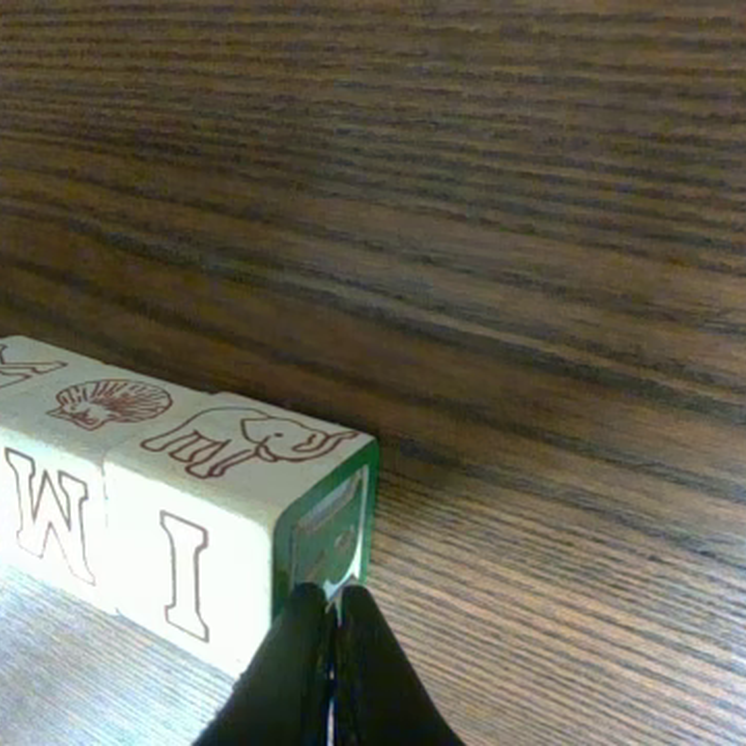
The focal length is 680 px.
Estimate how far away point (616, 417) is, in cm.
8.9
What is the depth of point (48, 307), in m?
0.142
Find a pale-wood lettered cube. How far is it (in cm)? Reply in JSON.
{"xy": [239, 483], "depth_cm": 9.3}
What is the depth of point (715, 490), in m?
0.086
